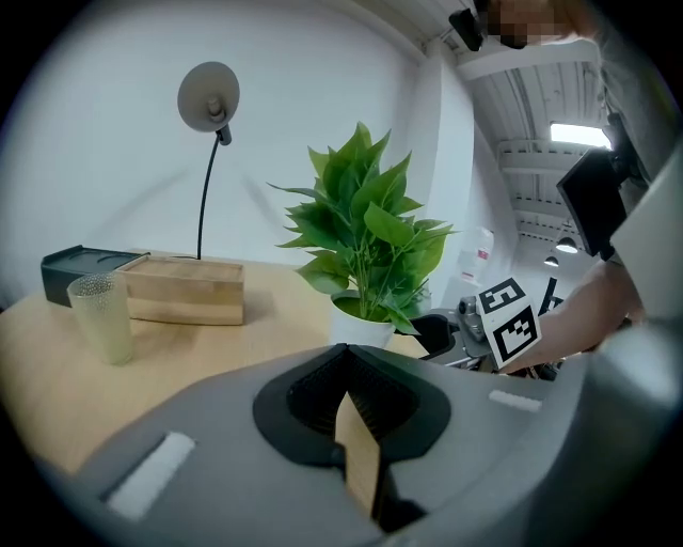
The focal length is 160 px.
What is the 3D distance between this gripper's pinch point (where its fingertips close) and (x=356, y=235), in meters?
0.105

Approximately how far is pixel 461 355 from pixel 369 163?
22.6cm

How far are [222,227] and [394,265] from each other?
2.258ft

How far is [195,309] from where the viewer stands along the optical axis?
0.193 metres

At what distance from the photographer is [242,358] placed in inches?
7.12

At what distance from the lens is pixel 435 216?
2.601ft

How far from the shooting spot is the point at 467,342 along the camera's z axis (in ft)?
0.501

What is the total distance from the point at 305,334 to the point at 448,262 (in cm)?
107.8

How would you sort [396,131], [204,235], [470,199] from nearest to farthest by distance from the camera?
[204,235]
[396,131]
[470,199]

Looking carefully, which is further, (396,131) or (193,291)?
(396,131)

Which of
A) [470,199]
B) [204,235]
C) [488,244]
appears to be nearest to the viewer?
[204,235]

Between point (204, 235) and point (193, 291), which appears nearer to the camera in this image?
point (193, 291)

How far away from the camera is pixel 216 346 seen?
181mm

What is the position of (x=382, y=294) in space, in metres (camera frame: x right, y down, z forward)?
(0.045, 0.027, 0.181)

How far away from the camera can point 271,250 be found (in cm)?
67.9

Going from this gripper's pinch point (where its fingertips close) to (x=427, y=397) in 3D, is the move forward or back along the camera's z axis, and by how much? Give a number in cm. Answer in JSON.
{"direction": "back", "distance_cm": 6.1}

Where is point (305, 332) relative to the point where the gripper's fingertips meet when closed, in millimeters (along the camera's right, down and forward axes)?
(-77, 60, 168)

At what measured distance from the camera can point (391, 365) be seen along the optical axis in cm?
7.4

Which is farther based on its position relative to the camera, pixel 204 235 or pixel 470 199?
pixel 470 199

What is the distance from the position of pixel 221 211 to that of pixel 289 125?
1.552 ft

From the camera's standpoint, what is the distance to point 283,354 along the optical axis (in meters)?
0.213

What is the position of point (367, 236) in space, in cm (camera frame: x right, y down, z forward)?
(2.5, -3.5, 16.2)

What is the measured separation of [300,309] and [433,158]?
0.975m

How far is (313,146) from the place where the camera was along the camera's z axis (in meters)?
0.626

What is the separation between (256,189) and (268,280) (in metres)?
0.400

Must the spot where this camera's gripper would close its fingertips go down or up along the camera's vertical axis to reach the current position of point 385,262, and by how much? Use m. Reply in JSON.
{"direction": "up", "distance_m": 0.062}

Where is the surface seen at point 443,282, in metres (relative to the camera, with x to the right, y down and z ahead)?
(0.698, 0.084, 1.020)
